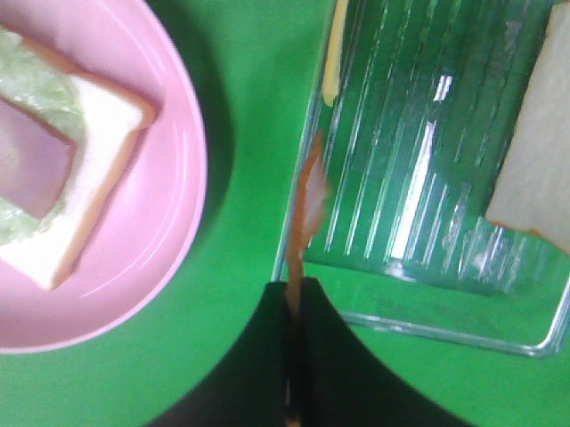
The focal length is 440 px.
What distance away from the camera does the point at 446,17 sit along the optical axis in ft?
0.715

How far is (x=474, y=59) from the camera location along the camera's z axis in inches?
8.76

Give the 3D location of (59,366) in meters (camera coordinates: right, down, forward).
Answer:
(-0.134, 0.100, 0.266)

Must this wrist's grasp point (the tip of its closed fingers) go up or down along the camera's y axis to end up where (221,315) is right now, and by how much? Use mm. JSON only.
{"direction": "down", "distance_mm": 37}

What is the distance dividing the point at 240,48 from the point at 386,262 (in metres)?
0.138

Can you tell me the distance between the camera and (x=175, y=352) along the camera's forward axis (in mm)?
265

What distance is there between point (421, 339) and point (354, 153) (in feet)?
0.392

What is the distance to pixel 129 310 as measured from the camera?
22.6 centimetres

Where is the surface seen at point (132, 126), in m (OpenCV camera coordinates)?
(-0.069, -0.032, 0.202)

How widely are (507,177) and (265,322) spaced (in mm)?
174

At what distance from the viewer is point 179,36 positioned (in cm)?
21.8

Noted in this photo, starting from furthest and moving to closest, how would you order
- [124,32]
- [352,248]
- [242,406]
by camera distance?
[352,248] > [124,32] > [242,406]

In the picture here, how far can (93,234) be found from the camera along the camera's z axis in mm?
238

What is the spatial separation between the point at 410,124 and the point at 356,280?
0.091 meters

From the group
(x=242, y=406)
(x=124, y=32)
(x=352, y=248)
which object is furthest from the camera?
(x=352, y=248)

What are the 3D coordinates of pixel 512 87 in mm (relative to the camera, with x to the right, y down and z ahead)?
(114, -55, 225)

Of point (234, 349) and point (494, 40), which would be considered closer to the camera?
point (234, 349)

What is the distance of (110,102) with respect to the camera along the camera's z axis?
198 millimetres

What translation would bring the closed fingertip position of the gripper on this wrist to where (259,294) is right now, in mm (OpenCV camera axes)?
(-15, 24, 136)

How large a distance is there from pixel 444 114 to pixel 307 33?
0.081 meters

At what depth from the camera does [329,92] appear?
0.144 metres

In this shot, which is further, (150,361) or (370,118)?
(150,361)

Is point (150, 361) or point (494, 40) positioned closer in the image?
point (494, 40)

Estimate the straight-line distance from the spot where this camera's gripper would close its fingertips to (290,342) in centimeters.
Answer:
1.9

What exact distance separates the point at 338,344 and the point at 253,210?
0.532 feet

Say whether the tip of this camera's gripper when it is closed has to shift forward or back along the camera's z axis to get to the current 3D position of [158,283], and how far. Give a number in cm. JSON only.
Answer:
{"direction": "forward", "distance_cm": 10.0}

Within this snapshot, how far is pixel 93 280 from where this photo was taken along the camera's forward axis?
243 mm
